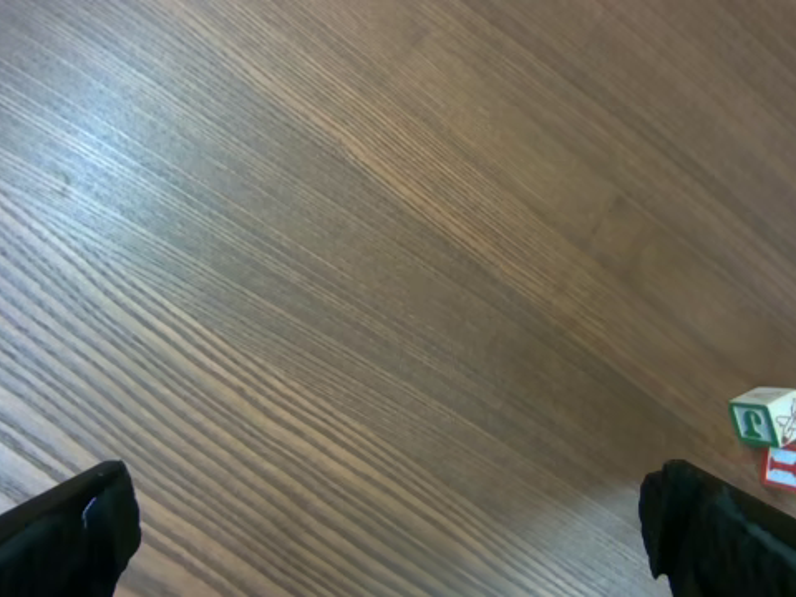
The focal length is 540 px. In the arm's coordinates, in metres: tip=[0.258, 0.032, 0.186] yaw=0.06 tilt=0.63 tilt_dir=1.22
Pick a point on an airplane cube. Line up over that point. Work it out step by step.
Airplane cube: pixel (770, 417)
Where the gripper would land: (290, 402)
Offset right in the image ≈ 0.302 m
Offset up in the image ≈ -0.011 m
Image right, in the arm's axes = (cos(yaw), sin(yaw)) = (cos(0.06), sin(0.06)) = (0.998, 0.060)
Image up, in the arm's axes = (-sin(yaw), cos(yaw)) = (-0.060, 0.998)
Move = offset right × image right + offset up × image up = 0.302 × (0.998, 0.060) + (-0.011) × (-0.060, 0.998) = (0.302, 0.007) m
Target = tip + move = (0.258, 0.032) + (0.302, 0.007) = (0.560, 0.039) m
Distance to move = √(0.302² + 0.007²) = 0.302 m
Lined up before the move (within 0.02 m)? 0.302 ≥ 0.02, so no
